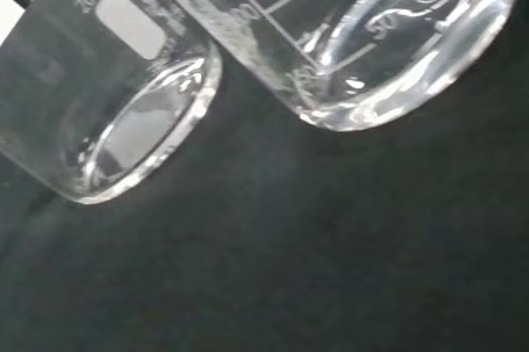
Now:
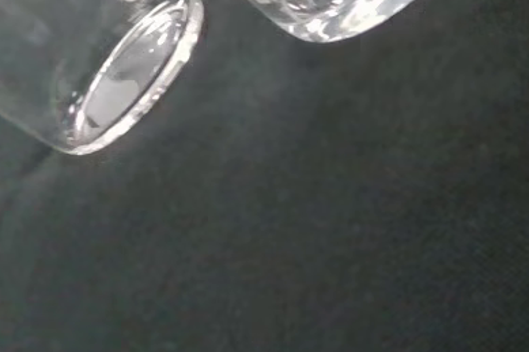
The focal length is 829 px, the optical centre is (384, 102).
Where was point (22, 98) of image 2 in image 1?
[33, 145]
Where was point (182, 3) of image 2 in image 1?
[202, 61]
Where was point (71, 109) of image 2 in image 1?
[81, 156]
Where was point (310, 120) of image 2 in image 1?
[313, 213]
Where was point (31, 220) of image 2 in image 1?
[32, 266]
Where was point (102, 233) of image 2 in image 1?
[98, 296]
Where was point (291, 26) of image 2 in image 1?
[303, 113]
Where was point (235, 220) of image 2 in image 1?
[229, 312]
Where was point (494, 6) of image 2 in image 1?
[507, 124]
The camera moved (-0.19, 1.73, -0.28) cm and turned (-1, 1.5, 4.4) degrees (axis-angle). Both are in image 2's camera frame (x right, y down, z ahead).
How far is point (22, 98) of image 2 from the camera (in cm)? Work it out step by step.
In image 1: (33, 145)
Lens distortion: small
With the camera's turn undone = (33, 145) rotated by (1, -1.5, -4.4) degrees = (11, 159)
Shift in y = 159 - 98 = 61 px
Pixels from centre = 159 - 102 = 57 px
Depth = (focal length * move down - pixels from centre * move ahead) / shift = (829 * 1.73 - 57 * (-0.28)) / 61 = (1434.17 - (-15.96)) / 61 = 1450.13 / 61 = 23.8 cm
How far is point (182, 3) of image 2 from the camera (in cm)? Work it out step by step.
In image 1: (202, 61)
Lens distortion: small
With the camera's turn undone = (202, 61) rotated by (1, -1.5, -4.4) degrees = (176, 61)
Shift in y = 61 - 3 = 58 px
Pixels from centre = 61 - 102 = -41 px
Depth = (focal length * move down - pixels from centre * move ahead) / shift = (829 * 1.73 - (-41) * (-0.28)) / 58 = (1434.17 - 11.48) / 58 = 1422.69 / 58 = 24.5 cm
